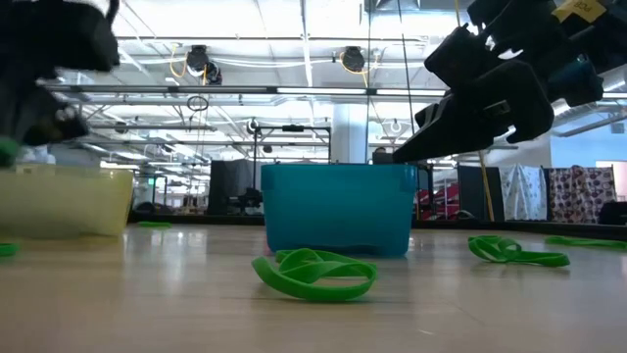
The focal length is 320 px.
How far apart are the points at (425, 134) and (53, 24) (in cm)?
32.0
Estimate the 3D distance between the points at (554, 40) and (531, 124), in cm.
15.3
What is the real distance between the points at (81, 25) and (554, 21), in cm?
41.0
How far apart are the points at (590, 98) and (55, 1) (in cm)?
48.6
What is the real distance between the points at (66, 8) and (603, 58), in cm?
48.4
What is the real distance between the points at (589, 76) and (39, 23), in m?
0.48
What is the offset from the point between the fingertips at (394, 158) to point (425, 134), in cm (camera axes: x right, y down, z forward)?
2.7, -2.2, -1.3
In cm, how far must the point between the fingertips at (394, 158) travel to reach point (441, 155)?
4.5
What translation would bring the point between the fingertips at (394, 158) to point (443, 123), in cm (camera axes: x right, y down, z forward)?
4.3, -3.3, -1.8
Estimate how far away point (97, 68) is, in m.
0.28
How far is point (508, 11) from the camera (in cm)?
31.1
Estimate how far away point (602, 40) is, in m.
0.32
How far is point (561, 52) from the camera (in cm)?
30.5
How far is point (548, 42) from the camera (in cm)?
32.4
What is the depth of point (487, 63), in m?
0.30
